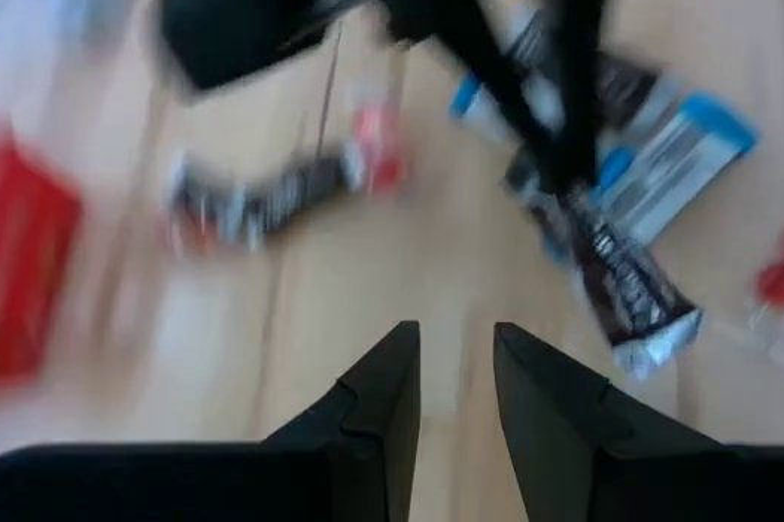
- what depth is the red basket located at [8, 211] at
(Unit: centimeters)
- 25.6 centimeters
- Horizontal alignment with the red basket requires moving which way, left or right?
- Left
